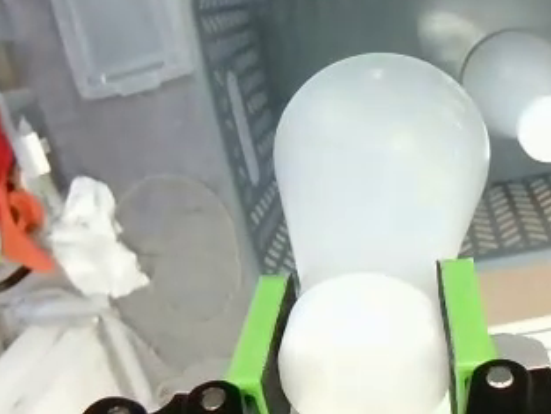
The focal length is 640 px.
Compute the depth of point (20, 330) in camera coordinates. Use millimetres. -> ~1797 mm
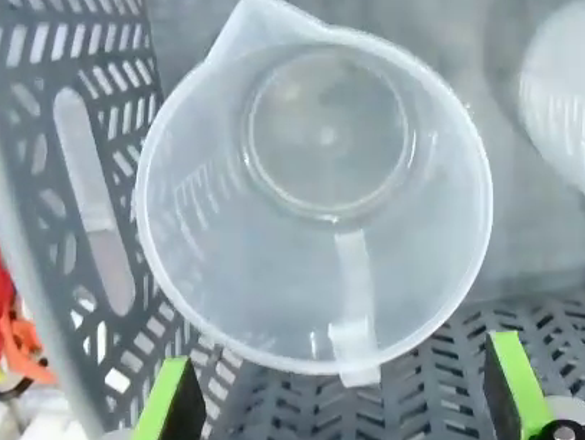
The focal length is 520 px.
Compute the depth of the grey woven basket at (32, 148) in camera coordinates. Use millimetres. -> ~145 mm
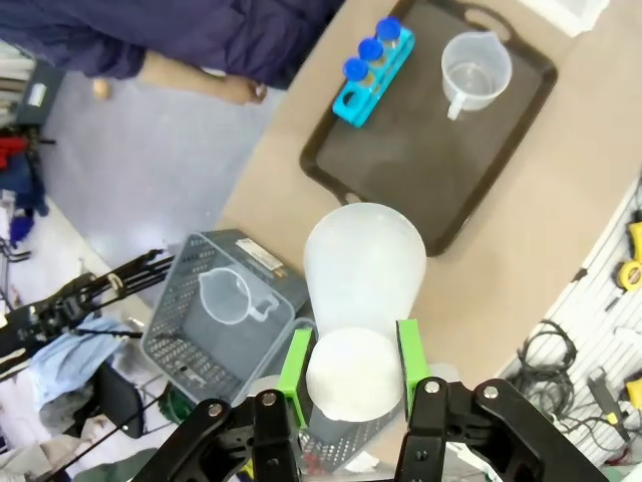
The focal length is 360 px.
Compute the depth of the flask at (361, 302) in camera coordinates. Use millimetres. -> ~154 mm
